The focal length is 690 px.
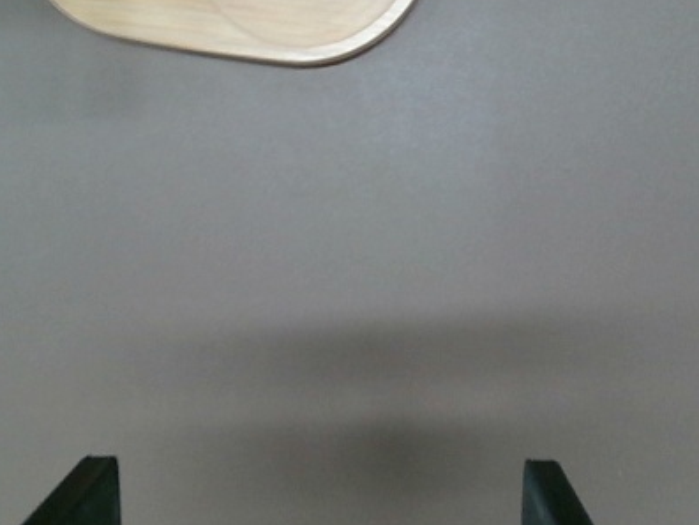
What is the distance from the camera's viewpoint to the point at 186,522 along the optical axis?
0.382 meters

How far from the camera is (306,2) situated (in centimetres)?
34.2

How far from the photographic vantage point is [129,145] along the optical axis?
0.366m

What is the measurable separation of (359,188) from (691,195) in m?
0.171

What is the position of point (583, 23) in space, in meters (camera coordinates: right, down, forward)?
(0.121, -0.123, 0.341)

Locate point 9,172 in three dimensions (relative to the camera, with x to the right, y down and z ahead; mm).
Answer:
(-185, -49, 372)

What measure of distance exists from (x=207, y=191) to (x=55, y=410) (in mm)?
146

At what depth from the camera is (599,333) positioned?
1.167 feet

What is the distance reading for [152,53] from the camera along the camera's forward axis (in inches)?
14.19

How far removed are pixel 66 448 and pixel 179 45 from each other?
0.741ft

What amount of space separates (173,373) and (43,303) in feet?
0.267

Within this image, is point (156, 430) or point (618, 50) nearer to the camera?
point (618, 50)

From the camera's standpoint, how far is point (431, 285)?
360 mm

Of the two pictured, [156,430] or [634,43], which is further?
[156,430]

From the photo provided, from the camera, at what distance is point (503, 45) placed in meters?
0.345

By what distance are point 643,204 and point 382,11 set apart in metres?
0.167

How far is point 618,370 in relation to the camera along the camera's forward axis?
0.357 meters

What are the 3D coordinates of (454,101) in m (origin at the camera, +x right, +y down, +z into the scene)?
(0.055, -0.084, 0.350)

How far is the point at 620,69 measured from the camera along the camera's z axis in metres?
0.342

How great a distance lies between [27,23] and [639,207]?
340 millimetres
